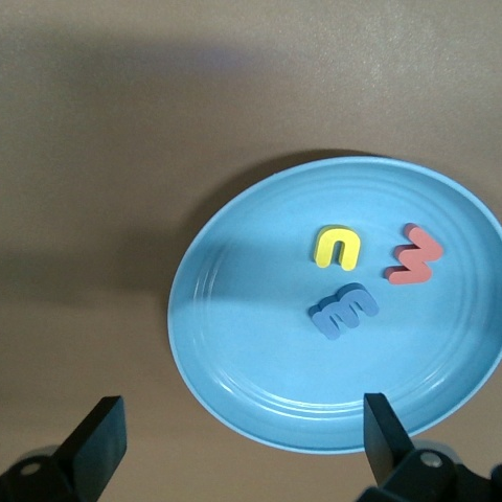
The approach-axis offset between the TCP and the blue plate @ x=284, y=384 is 0.099 m.
The lateral and vertical move bringing the gripper in line with the yellow u-shaped letter @ x=334, y=234 is 0.045 m right and 0.063 m up.
Taken left-right from the claw, the small red zigzag letter @ x=427, y=250 is located 0.098 m right.
The along-axis distance from the fingertips to the small red zigzag letter @ x=427, y=250 works out to 0.068 m.
